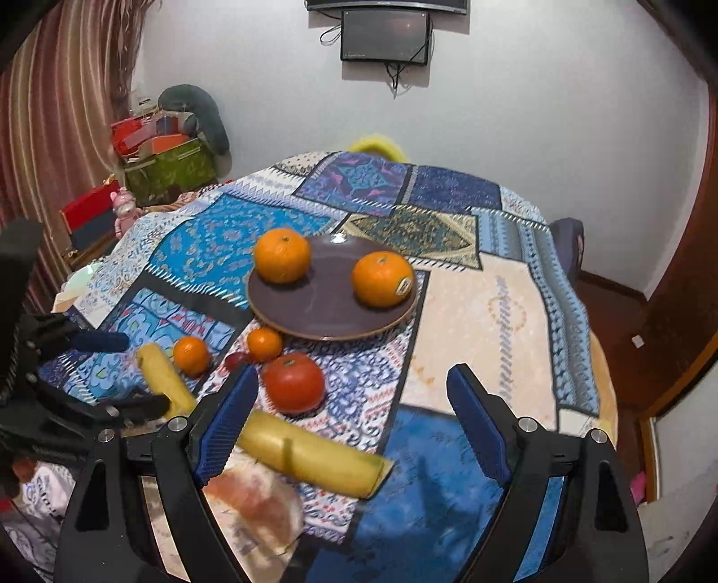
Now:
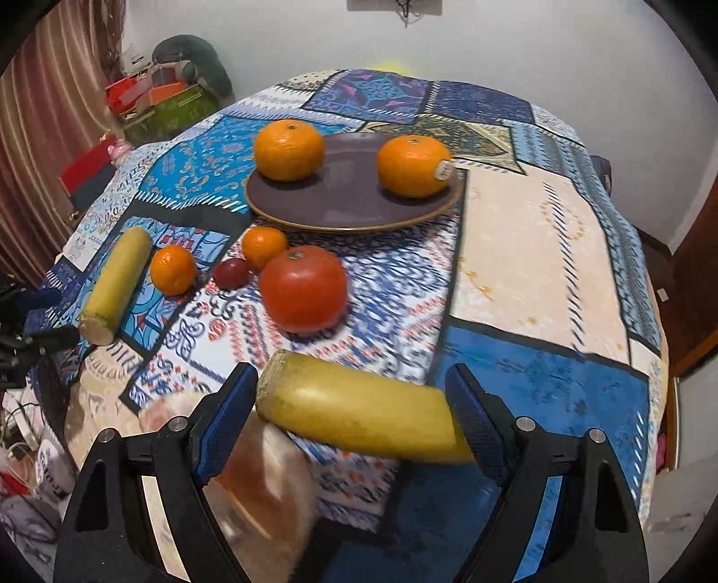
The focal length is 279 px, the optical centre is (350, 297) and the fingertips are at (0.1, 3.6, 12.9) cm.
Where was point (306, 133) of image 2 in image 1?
[296, 244]
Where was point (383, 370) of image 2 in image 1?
[348, 440]
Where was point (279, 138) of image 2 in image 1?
[274, 249]
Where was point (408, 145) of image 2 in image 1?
[376, 266]
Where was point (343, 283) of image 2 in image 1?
[323, 381]
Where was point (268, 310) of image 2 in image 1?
[268, 394]
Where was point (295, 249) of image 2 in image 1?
[289, 355]
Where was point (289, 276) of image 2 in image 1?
[285, 378]
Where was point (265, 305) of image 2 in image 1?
[266, 390]
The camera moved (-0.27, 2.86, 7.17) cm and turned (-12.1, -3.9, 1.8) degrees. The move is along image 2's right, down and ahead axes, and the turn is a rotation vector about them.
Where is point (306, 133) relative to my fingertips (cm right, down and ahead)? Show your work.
Same point in image 1: (296, 244)
Lens distortion: too large to triangulate
Depth ≈ 21.7 cm
Right of the camera ≈ -4.0 cm
Down from the camera ≈ -14.7 cm
From the fingertips = (right, down, depth) - fingertips = (-4.0, -14.7, 21.7) - (0.1, 3.6, 12.9) = (-4.1, -18.3, 8.8) cm
Would closing now pinch that exact spot? no
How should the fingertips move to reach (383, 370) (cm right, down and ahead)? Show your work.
Same point in image 1: (348, 440)
Lens distortion: too large to triangulate
Depth ≈ 14.6 cm
Right of the camera = (x - centre x) · depth / focal length = (383 - 350) · 14.6 / 279 = 1.7 cm
Down from the camera = (y - centre y) · depth / focal length = (370 - 297) · 14.6 / 279 = 3.8 cm
From the fingertips = (right, down, depth) - fingertips = (1.7, 3.8, 14.6) - (0.1, 3.6, 12.9) = (1.6, 0.2, 1.7) cm
Would closing now pinch that exact spot? no
